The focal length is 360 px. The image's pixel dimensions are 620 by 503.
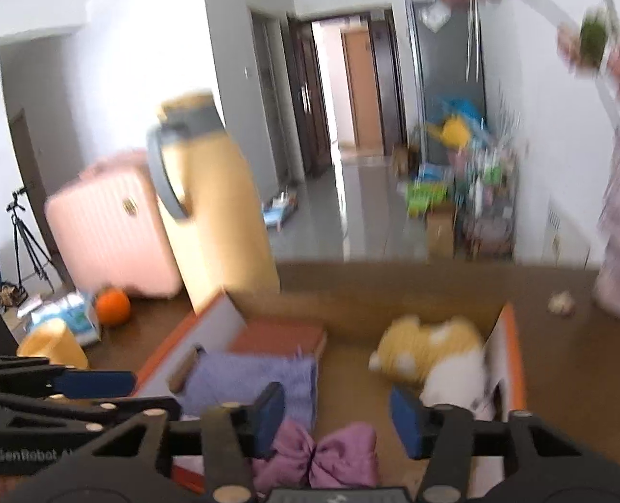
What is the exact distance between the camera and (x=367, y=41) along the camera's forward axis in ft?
13.55

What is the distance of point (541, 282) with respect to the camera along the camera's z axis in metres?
0.44

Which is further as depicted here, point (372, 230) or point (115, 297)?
point (372, 230)

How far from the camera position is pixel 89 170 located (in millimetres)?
580

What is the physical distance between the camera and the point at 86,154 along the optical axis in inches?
121.72

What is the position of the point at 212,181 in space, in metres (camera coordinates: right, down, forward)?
(-0.120, -0.087, 0.424)

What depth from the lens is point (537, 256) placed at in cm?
137.2

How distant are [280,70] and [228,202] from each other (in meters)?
3.85

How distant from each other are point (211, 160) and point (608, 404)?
0.52m

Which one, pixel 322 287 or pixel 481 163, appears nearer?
pixel 322 287

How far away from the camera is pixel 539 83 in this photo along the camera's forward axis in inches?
46.51

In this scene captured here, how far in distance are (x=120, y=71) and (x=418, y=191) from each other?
2784 millimetres

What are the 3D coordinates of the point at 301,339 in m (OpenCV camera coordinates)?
(-0.009, 0.093, 0.373)

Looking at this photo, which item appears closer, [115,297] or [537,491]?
[537,491]

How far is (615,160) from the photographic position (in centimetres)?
31.8

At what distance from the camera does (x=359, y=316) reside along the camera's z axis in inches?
14.94

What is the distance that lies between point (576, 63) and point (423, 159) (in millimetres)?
2725

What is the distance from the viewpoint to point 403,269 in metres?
0.53

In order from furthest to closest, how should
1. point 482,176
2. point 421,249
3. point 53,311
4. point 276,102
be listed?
point 276,102
point 421,249
point 482,176
point 53,311

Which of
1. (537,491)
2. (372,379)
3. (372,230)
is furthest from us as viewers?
(372,230)

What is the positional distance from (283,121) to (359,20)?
175.5 cm

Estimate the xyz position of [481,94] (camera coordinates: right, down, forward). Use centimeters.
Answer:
(131.0, -130.7, 242.5)

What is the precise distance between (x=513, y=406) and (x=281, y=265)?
1.478 ft
